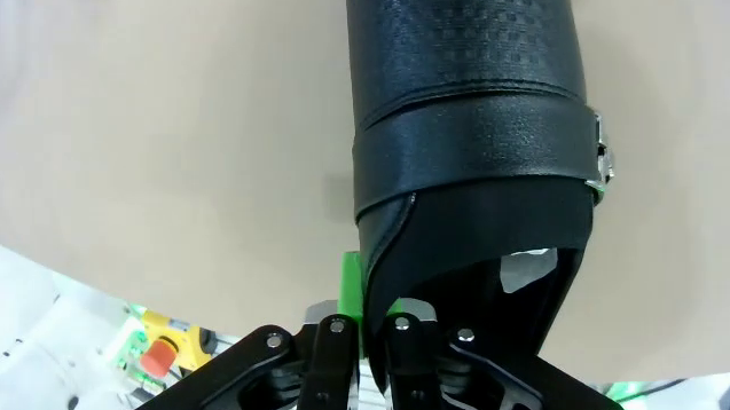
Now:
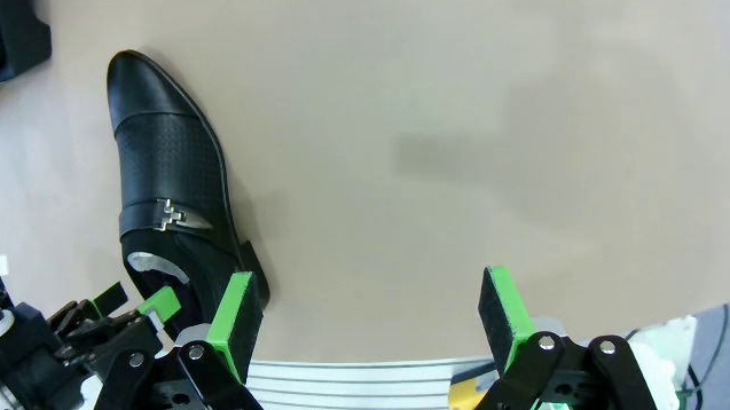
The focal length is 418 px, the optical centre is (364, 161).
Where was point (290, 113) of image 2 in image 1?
[682, 32]
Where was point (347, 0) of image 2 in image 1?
out of view
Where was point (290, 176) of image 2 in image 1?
[639, 123]
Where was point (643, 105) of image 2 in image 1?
out of view
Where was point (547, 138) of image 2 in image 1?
out of view
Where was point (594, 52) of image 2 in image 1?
out of view
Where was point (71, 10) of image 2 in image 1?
out of view
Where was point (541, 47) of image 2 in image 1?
out of view
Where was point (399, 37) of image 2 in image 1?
out of view
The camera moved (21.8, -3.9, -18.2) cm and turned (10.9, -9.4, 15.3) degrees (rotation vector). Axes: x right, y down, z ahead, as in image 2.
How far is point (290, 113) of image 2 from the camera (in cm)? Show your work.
In image 1: (682, 32)
Lens distortion: too large to triangulate
Depth ≈ 32.3 cm
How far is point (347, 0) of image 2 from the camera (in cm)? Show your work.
In image 1: out of view, so can't triangulate
Depth ≈ 28.8 cm
